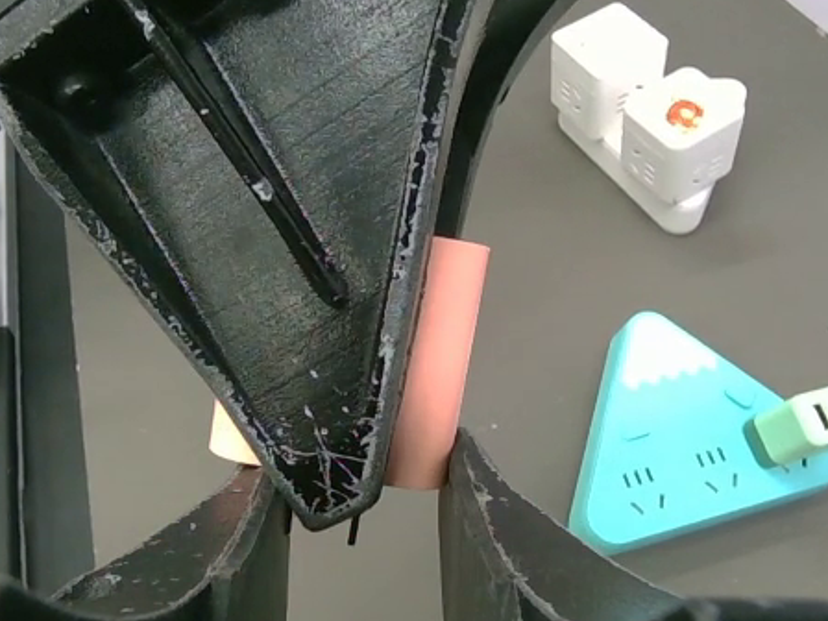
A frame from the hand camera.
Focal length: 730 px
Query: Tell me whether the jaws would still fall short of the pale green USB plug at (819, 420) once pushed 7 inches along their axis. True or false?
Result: false
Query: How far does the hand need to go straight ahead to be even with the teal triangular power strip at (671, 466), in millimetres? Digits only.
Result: 109
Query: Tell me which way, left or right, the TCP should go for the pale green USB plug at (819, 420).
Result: right
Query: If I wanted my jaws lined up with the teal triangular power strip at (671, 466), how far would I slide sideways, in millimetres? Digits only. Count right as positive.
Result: +146
